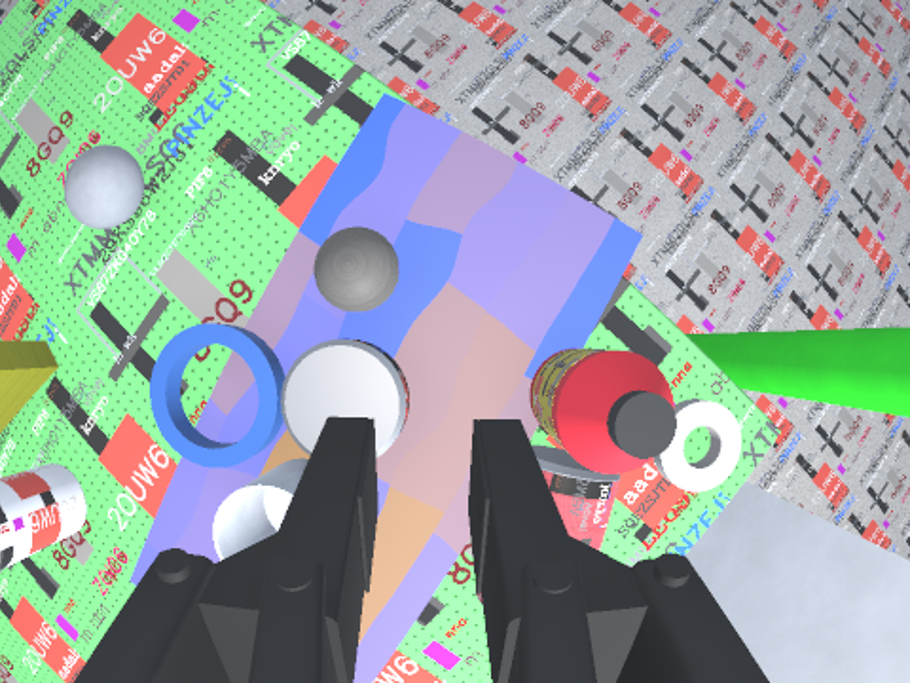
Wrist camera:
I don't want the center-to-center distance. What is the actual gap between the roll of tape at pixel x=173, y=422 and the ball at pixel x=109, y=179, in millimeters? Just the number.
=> 103
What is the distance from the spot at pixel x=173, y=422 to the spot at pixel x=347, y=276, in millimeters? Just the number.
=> 175
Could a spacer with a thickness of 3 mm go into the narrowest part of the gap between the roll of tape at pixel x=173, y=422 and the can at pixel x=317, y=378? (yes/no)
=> yes
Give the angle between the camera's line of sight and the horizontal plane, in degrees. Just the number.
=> 90
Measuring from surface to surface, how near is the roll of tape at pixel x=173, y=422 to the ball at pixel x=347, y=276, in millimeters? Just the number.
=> 59
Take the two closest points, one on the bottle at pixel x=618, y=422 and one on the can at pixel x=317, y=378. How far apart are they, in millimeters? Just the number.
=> 84
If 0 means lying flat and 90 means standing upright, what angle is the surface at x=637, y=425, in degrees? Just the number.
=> 0
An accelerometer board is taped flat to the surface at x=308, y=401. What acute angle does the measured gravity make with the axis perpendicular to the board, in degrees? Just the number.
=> 0
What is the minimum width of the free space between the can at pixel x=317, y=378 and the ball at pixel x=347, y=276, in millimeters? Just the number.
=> 18
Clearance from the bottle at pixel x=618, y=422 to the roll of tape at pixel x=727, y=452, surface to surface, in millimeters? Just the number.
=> 36
